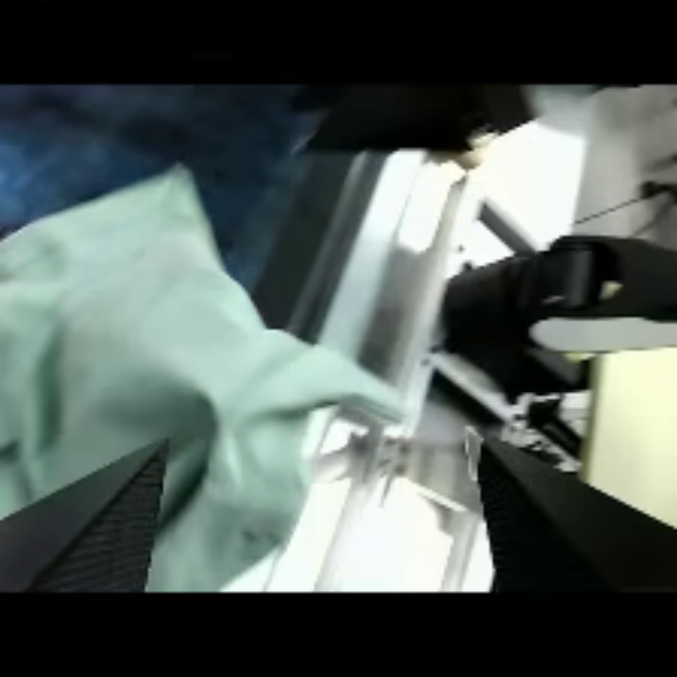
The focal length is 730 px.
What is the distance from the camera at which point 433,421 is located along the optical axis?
687 millimetres

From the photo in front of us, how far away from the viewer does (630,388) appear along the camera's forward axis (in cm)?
84.2

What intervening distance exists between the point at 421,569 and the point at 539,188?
20.13 inches

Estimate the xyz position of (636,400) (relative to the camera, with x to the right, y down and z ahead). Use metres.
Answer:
(0.372, 0.059, 0.843)

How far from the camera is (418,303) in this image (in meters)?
0.72

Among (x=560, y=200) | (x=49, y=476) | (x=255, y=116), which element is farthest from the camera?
(x=560, y=200)

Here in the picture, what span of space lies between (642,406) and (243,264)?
518 mm

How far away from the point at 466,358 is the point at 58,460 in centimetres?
40.0

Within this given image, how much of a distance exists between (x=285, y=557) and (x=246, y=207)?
297 millimetres

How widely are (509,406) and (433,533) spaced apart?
0.16 m

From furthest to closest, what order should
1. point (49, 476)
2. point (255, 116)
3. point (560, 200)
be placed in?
point (560, 200), point (255, 116), point (49, 476)

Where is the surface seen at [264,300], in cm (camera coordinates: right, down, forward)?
(-4.4, -4.2, 61.8)

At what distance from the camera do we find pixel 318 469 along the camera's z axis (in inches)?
23.67

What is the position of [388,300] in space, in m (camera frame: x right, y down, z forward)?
(0.070, -0.047, 0.698)

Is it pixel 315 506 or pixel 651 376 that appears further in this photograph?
pixel 651 376

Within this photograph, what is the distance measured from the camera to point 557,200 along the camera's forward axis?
3.040ft

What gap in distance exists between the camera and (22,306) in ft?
1.57

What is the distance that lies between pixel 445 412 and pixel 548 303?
14.8cm

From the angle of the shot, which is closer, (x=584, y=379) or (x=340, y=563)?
(x=340, y=563)

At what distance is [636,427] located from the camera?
0.83m

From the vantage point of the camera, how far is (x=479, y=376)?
0.72 metres

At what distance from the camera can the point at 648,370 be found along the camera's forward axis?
87.7 centimetres

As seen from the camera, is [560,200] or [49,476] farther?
[560,200]
